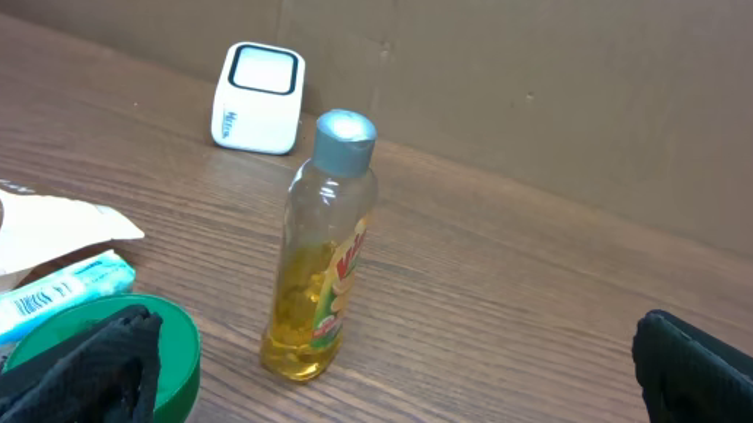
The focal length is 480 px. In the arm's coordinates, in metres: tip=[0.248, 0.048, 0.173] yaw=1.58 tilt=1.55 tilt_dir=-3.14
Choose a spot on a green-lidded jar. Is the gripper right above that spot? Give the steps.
Green-lidded jar: pixel (180, 361)
Spot straight below the gripper: below the image
Offset right in the image ≈ -0.068 m
Offset up in the image ≈ 0.063 m
Image right, in the arm's axes = (cos(yaw), sin(yaw)) = (cos(1.58), sin(1.58)) = (-0.009, 1.000)
Image up, in the arm's axes = (-sin(yaw), cos(yaw)) = (-1.000, -0.009)
Move = offset right × image right + offset up × image up = -0.068 × (-0.009, 1.000) + 0.063 × (-1.000, -0.009) = (-0.062, -0.069) m
Target = tip + move = (0.248, 0.048) + (-0.062, -0.069) = (0.186, -0.021) m
Distance to move = √((-0.062)² + (-0.069)²) = 0.093 m
Lined up (within 0.02 m)? 0.093 ≥ 0.02, so no
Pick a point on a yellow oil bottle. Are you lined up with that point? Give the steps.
Yellow oil bottle: pixel (323, 255)
Spot straight below the gripper: below the image
Offset right in the image ≈ -0.024 m
Offset up in the image ≈ 0.128 m
Image right, in the arm's axes = (cos(yaw), sin(yaw)) = (cos(1.58), sin(1.58)) = (-0.009, 1.000)
Image up, in the arm's axes = (-sin(yaw), cos(yaw)) = (-1.000, -0.009)
Move = offset right × image right + offset up × image up = -0.024 × (-0.009, 1.000) + 0.128 × (-1.000, -0.009) = (-0.128, -0.025) m
Target = tip + move = (0.248, 0.048) + (-0.128, -0.025) = (0.120, 0.023) m
Distance to move = √((-0.128)² + (-0.025)²) = 0.130 m
Lined up (within 0.02 m)? 0.130 ≥ 0.02, so no
